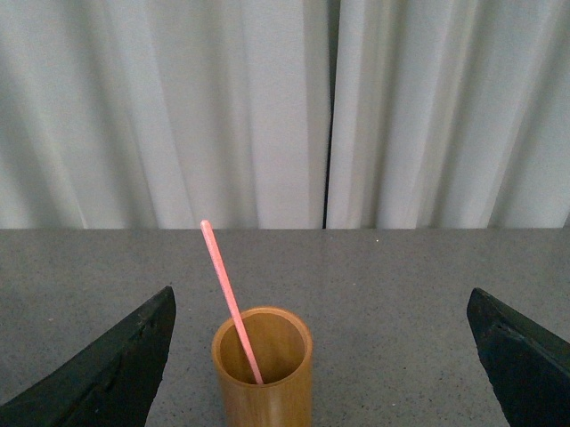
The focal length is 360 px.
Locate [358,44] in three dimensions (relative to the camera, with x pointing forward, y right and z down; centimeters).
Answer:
(50.9, 10.5, -25.0)

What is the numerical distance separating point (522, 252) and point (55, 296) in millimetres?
757

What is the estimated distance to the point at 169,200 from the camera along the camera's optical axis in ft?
2.156

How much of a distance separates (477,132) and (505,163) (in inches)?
2.91

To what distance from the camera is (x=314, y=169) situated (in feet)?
2.038

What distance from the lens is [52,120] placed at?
577 mm

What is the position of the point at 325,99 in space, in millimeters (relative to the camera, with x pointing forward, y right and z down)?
(574, 65, -193)

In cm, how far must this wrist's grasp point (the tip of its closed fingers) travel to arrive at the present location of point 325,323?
39.3

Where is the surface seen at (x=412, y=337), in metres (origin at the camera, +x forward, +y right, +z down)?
(0.448, 0.161, 0.152)

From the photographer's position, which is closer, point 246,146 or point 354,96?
point 354,96

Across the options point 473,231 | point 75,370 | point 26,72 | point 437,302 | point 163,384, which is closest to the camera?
point 75,370

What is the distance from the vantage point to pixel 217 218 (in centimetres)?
69.3

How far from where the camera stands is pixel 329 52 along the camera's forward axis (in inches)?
21.51

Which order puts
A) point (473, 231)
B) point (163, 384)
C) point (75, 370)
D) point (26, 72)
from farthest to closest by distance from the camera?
point (473, 231)
point (26, 72)
point (163, 384)
point (75, 370)

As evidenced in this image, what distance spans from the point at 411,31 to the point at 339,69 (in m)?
0.118

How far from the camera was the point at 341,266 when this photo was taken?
1.889 ft

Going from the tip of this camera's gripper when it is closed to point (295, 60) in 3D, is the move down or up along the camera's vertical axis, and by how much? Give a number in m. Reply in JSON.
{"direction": "up", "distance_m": 0.253}

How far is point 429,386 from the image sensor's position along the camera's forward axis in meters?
0.389

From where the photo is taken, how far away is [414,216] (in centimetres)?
67.7

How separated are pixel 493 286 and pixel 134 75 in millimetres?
630

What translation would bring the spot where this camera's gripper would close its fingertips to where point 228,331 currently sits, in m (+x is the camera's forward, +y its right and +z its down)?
(0.200, -0.056, 0.074)

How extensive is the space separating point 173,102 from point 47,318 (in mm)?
359

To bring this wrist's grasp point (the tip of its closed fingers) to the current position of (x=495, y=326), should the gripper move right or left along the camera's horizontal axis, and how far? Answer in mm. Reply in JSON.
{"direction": "right", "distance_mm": 44}

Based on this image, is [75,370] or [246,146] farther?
[246,146]

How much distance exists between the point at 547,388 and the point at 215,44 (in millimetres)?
578

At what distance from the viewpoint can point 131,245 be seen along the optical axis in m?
0.634

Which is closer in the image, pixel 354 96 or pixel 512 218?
pixel 354 96
